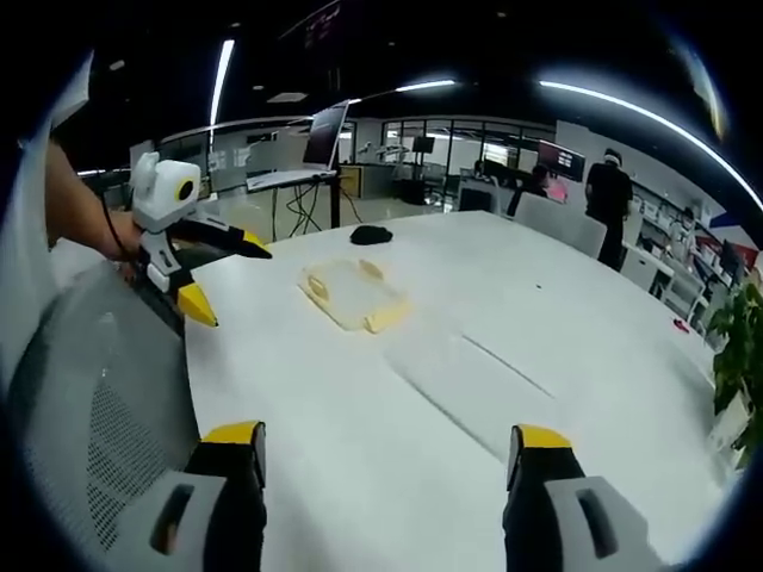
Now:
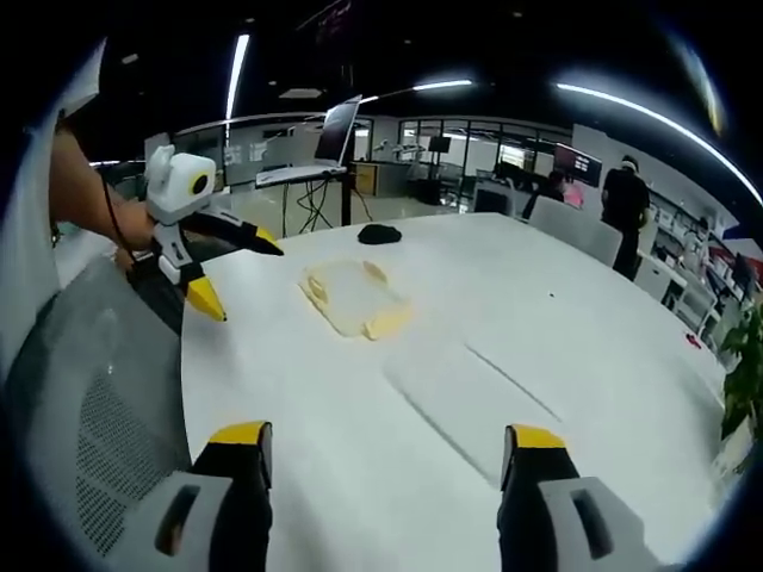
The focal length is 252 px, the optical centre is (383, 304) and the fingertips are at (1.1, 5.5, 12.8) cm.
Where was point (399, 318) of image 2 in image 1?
[397, 312]
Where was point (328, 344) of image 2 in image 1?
[330, 340]
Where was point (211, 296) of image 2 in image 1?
[202, 302]
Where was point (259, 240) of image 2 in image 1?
[246, 244]
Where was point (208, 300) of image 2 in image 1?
[199, 306]
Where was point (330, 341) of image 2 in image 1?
[333, 336]
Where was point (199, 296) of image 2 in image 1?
[191, 302]
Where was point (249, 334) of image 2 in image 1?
[247, 336]
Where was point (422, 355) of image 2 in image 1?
[423, 346]
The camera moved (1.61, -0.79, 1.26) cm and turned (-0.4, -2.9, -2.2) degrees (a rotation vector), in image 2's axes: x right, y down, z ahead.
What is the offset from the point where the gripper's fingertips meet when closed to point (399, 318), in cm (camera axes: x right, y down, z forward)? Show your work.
Same point in image 1: (397, 312)
Lens distortion: small
Corrected for the turn = (397, 312) rotated by (0.4, 2.9, 2.2) degrees = (410, 311)
Shift in x = 410 - 399 = 11 px
Pixels from centre = 410 - 383 = 27 px
Depth = (focal length * move right - pixels from centre * move ahead) / shift = (252 * 1.61 - 27 * 1.26) / 11 = (405.72 - 34.02) / 11 = 371.7 / 11 = 33.8 cm
Right of the camera = (x - centre x) * depth / focal length = (399 - 383) * 33.8 / 252 = 2.1 cm
Down from the camera = (y - centre y) * depth / focal length = (318 - 304) * 33.8 / 252 = 1.9 cm
From the fingertips = (right, down, depth) - fingertips = (2.1, 1.9, 33.8) - (1.1, 5.5, 12.8) = (1.0, -3.6, 21.0) cm
Would the fingertips close on that exact spot? no
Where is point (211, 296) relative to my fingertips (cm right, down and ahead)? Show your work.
Same point in image 1: (202, 302)
Lens distortion: too large to triangulate
Estimated depth ~ 20.1 cm
Right of the camera ~ -16.5 cm
Down from the camera ~ -0.8 cm
From the fingertips = (right, down, depth) - fingertips = (-16.5, -0.8, 20.1) - (1.1, 5.5, 12.8) = (-17.6, -6.3, 7.3) cm
Would the fingertips close on that exact spot? no
